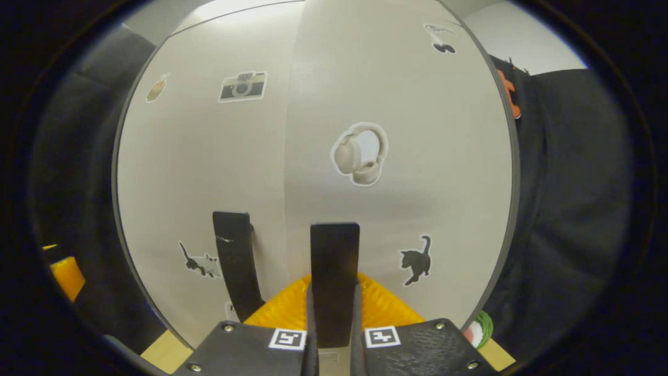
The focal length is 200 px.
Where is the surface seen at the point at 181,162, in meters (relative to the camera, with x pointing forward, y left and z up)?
(0.141, 0.138, 0.027)

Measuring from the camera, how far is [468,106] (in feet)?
0.484

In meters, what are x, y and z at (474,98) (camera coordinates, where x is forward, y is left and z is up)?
(0.148, -0.145, 0.106)

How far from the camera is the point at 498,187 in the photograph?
15.4 centimetres

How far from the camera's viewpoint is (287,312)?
0.084 m

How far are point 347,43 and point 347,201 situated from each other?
0.543 ft

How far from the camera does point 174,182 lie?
0.141 meters

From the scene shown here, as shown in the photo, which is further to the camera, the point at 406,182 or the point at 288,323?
the point at 406,182

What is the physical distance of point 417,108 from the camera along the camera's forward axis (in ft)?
0.473

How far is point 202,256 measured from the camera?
0.464ft

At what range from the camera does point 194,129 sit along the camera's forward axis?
0.460ft

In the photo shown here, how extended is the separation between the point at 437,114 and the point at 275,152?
0.460ft

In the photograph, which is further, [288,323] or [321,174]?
[321,174]

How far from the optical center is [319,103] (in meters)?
0.140

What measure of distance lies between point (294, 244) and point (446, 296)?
6.72 inches

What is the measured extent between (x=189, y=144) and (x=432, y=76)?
0.770ft

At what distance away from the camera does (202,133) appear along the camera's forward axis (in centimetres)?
14.1

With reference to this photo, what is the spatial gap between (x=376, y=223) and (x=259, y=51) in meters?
0.211

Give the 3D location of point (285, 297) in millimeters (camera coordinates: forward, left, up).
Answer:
(100, 29, -74)

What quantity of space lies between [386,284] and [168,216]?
215 millimetres

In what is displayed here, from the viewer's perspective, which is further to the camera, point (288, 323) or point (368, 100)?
point (368, 100)
